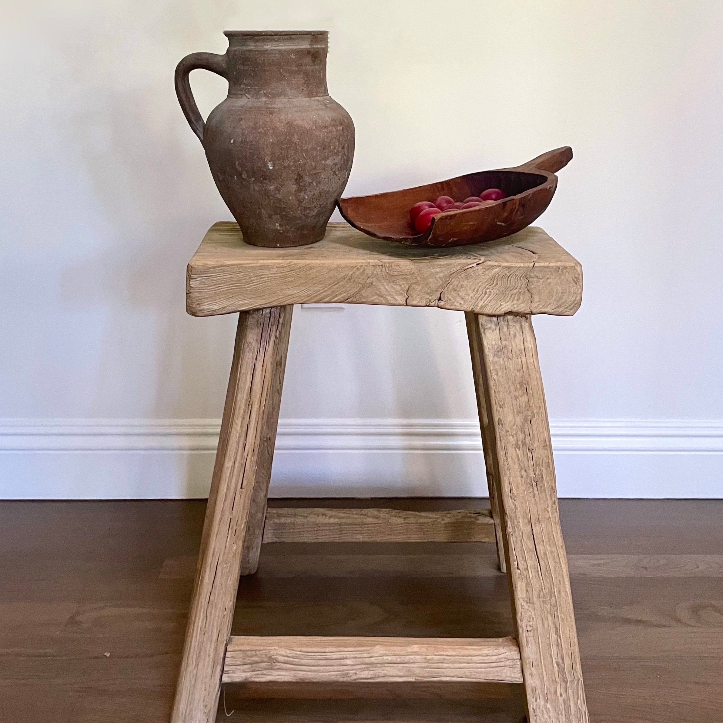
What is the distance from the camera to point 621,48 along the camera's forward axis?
1.43 m

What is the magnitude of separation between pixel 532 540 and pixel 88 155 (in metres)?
1.04

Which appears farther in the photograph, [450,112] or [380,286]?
[450,112]

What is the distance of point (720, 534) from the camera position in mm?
1521

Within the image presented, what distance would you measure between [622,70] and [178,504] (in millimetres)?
1162

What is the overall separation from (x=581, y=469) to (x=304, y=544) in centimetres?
57

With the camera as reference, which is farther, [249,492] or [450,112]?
[450,112]

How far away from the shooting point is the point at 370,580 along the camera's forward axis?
139 centimetres

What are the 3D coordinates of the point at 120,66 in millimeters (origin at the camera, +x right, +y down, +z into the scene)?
(-420, -513, 1433)

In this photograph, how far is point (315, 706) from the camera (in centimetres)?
111

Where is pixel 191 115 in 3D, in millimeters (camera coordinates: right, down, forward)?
(-224, -325, 1085)

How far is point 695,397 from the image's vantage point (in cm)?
161

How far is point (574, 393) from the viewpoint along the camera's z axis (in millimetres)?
1610

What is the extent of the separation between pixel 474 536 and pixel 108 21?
108 centimetres

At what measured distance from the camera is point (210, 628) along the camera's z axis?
103cm

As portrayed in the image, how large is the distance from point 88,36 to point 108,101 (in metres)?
0.11

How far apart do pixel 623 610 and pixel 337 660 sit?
0.52 m

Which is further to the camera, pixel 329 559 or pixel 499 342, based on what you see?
pixel 329 559

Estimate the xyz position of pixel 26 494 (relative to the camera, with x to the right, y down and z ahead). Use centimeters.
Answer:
(-68, 27, 166)

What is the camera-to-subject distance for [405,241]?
99 centimetres

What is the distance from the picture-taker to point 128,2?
1.40 metres
